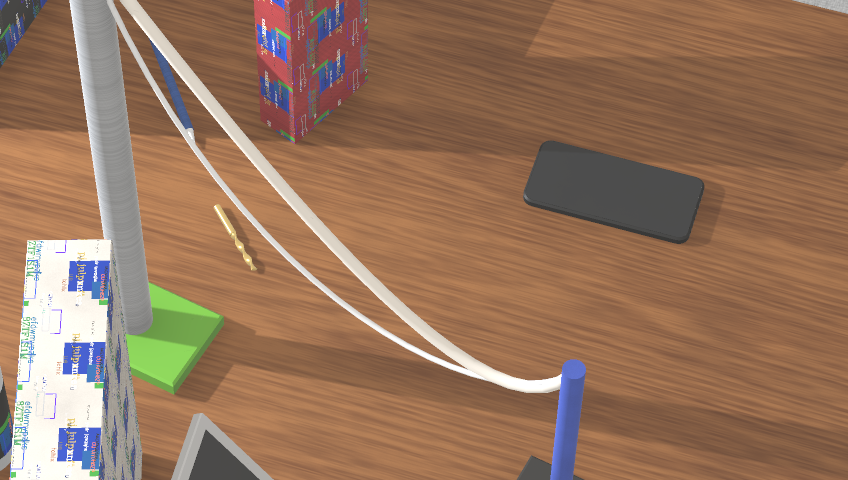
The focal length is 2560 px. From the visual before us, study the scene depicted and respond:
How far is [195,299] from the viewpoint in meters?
2.048

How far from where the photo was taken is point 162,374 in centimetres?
198.8

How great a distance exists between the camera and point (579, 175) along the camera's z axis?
2.118m

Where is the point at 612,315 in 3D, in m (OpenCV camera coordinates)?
(0.151, 0.060, 2.045)

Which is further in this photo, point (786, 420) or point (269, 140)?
point (269, 140)

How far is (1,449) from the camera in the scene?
1933mm

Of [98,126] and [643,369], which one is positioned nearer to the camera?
[98,126]

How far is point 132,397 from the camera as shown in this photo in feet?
6.172

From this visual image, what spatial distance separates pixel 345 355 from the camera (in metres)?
2.019

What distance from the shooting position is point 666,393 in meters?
2.002

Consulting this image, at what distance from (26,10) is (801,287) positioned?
0.701 m

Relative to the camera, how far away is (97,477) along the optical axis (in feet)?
5.338

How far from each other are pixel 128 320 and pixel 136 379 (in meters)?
0.048

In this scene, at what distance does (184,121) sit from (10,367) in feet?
0.895

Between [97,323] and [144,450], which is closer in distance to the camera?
[97,323]

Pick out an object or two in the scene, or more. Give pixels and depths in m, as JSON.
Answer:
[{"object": "phone", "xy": [614, 191], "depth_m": 2.109}]

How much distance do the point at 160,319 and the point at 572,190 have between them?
0.358 meters

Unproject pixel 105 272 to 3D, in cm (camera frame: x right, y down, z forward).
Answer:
(-21.4, 2.2, 172.1)
